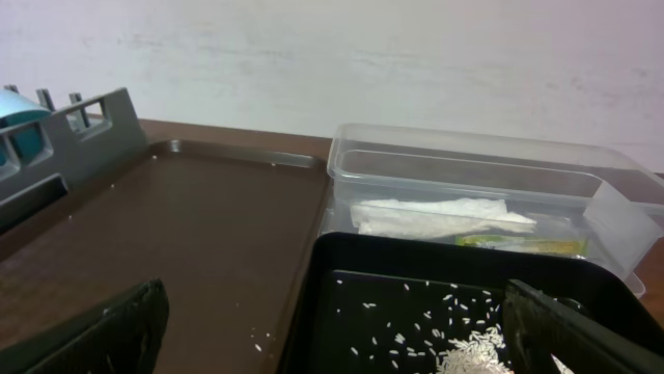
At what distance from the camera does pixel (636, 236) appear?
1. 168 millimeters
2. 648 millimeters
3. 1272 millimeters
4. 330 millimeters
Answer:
4
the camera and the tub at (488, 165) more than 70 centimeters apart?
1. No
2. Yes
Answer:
1
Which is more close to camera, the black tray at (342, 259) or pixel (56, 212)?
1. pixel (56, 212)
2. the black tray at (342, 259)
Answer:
2
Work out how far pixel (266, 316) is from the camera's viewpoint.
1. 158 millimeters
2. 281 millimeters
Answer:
2
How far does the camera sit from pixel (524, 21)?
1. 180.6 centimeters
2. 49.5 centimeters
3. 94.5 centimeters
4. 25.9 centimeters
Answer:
2
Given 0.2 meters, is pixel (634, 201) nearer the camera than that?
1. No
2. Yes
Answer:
1
